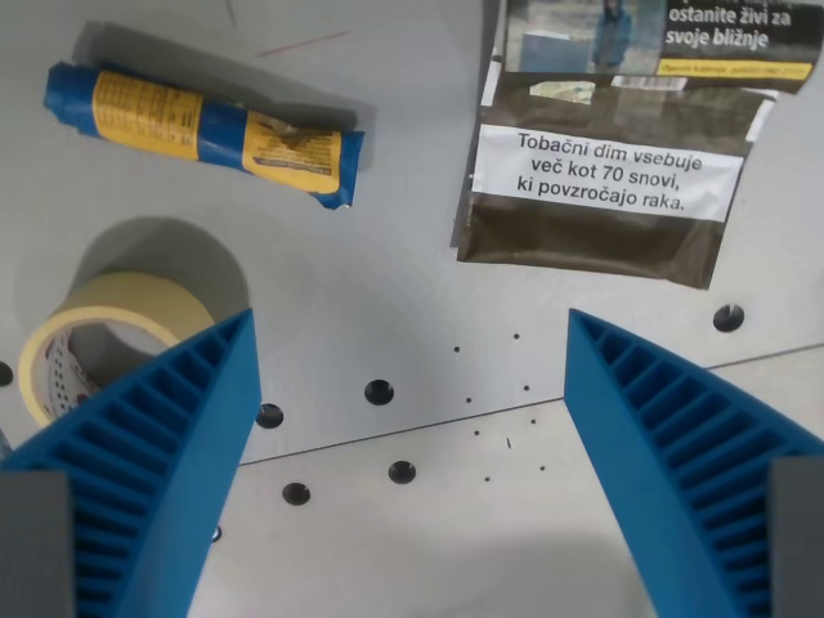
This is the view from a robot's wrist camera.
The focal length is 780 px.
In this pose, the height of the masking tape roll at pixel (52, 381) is 56 mm.
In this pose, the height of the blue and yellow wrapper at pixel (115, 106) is 34 mm.
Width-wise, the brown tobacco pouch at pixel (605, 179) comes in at 98 mm.
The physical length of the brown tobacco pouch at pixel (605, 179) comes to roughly 141 mm.
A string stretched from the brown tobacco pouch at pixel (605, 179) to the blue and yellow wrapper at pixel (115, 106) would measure 248 mm.
